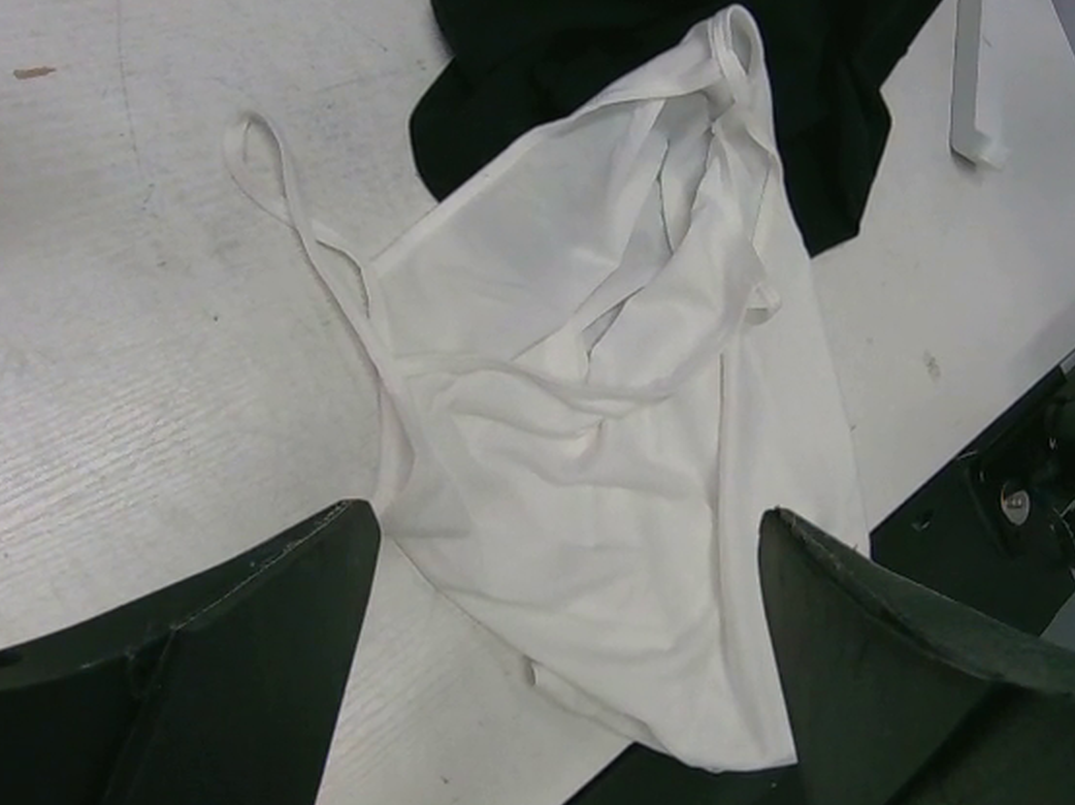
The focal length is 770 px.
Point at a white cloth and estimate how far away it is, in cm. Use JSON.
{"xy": [590, 334], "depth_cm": 35.9}
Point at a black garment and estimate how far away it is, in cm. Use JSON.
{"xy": [540, 33], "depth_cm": 32.9}
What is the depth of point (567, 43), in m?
0.342
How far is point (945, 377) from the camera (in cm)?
48.5
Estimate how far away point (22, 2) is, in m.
0.268
